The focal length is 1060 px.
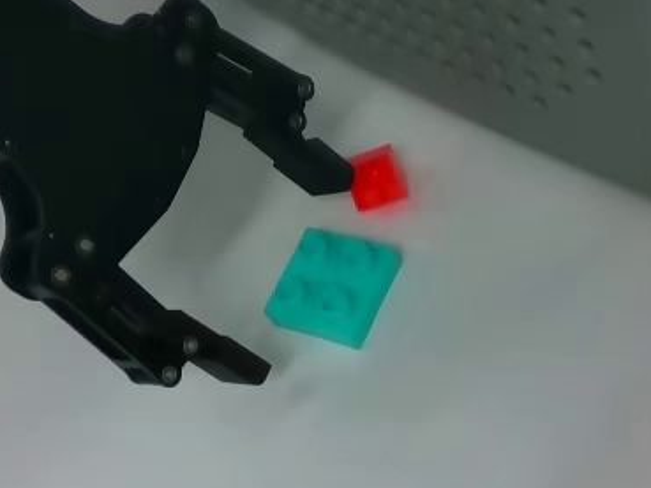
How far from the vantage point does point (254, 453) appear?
30.7 cm

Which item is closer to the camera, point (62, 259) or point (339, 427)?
point (62, 259)

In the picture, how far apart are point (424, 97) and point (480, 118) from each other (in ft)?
0.080

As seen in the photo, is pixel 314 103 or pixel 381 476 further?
pixel 314 103

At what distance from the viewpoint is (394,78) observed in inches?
13.41

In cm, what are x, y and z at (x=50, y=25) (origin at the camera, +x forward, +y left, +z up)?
(23.6, 6.1, 4.8)

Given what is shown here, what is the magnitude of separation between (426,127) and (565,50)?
0.302 feet

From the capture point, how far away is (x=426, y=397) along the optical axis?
0.296m

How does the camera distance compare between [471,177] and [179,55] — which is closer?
[179,55]

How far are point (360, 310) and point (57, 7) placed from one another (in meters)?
0.122

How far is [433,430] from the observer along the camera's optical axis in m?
0.290

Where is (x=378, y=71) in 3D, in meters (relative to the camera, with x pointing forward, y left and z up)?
(0.345, -0.017, 0.055)

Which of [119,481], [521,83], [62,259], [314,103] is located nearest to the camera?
[62,259]

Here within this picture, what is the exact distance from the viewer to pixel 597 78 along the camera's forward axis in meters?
0.260

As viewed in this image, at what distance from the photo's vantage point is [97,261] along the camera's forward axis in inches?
9.85

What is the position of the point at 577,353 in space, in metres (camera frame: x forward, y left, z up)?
(0.286, -0.066, -0.029)

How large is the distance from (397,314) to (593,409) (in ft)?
0.206

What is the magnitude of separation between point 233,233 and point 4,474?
10.8 centimetres

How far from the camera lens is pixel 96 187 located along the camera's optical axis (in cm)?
24.7

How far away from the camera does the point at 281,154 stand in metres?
0.313

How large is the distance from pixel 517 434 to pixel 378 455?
3.8 centimetres

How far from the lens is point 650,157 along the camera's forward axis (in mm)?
275

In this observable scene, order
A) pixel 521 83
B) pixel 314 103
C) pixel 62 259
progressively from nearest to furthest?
pixel 62 259 < pixel 521 83 < pixel 314 103
